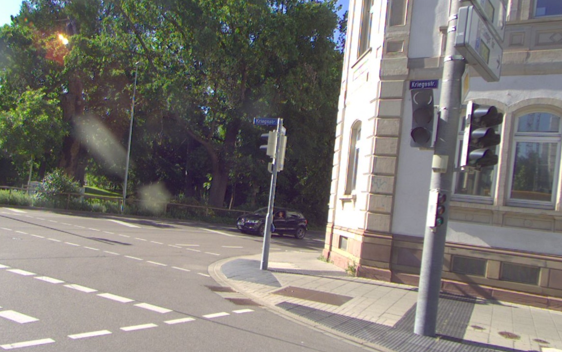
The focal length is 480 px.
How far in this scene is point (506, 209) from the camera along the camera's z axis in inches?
412

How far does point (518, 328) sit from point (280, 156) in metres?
5.92

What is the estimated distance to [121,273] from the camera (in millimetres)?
8608

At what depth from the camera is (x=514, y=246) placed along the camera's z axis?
10.4 metres

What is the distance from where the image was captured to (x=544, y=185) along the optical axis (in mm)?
10542

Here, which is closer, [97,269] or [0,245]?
[97,269]

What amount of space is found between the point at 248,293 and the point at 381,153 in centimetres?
481

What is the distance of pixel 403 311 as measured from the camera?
27.1 feet

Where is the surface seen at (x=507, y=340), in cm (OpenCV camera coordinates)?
(315, 224, 724)

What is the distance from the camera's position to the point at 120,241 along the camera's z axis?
14.0 metres

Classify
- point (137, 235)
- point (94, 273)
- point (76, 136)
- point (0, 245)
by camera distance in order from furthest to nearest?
point (76, 136) → point (137, 235) → point (0, 245) → point (94, 273)

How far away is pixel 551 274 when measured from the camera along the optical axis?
10.1m

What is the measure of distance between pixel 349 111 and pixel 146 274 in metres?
8.13

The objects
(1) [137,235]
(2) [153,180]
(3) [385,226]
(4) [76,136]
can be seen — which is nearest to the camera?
(3) [385,226]

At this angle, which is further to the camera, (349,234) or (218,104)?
(218,104)

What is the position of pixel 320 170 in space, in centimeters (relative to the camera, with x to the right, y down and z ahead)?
(296, -42, 3934)

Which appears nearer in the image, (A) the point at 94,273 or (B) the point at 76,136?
(A) the point at 94,273

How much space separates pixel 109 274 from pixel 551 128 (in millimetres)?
9081

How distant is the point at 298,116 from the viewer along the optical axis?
101 feet

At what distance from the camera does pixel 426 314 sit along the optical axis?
6.98 meters

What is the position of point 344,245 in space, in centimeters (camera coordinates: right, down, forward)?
(173, 187, 1379)

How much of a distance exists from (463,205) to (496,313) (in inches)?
96.3

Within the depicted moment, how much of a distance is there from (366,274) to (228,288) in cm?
383
